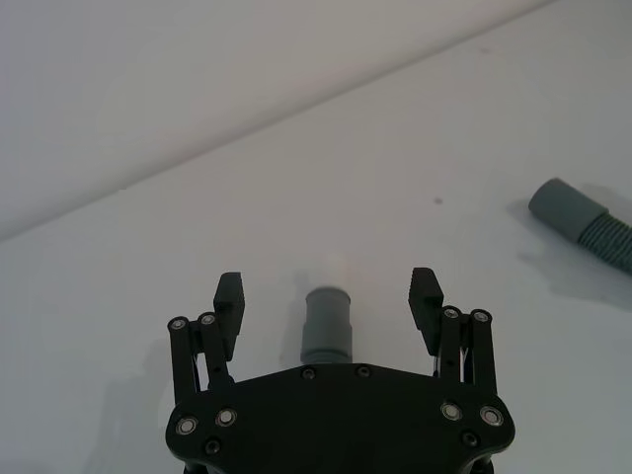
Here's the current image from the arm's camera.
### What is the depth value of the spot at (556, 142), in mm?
416 millimetres

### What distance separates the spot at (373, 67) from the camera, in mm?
491 millimetres

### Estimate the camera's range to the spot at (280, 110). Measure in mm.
426 millimetres

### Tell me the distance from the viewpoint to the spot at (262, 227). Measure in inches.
11.9 inches

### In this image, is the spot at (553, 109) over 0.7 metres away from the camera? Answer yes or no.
no

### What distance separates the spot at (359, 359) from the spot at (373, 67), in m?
0.390 metres

